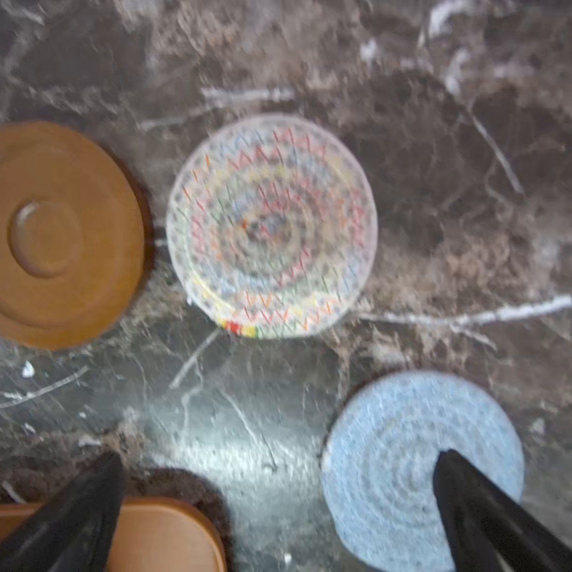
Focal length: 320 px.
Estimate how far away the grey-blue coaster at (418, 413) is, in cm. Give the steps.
Physical size ~ 10.9 cm
Edges: (344, 545), (487, 394)
Apparent size = sqrt((487 - 344)**2 + (545 - 394)**2) = 208 px
Depth = focal length * physical size / apparent size = 320 * 10.9 / 208 = 16.8 cm
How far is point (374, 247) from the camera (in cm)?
15.9
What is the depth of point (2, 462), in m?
0.192
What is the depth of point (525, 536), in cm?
6.3
